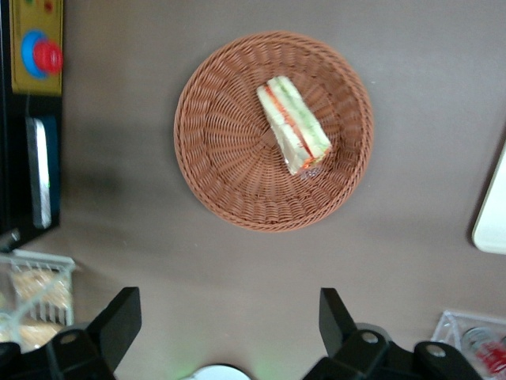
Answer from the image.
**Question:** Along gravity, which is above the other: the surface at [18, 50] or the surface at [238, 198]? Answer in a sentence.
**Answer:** The surface at [18, 50] is higher.

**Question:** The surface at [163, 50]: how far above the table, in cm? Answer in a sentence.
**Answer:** It's 0.0 centimeters up.

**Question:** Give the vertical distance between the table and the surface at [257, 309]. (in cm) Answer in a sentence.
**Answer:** Its height is 0.0 centimeters.

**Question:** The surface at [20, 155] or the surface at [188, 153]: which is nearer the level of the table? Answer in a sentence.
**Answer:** The surface at [188, 153] is lower.

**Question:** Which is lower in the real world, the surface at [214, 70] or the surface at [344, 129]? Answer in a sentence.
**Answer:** It's the surface at [344, 129].

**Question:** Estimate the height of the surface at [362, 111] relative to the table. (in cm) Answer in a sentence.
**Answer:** Its height is 5.8 centimeters.

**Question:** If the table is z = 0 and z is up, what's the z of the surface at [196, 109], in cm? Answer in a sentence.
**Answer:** It's 3.2 centimeters up.

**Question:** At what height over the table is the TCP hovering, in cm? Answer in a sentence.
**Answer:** The drop is 37.2 centimeters.

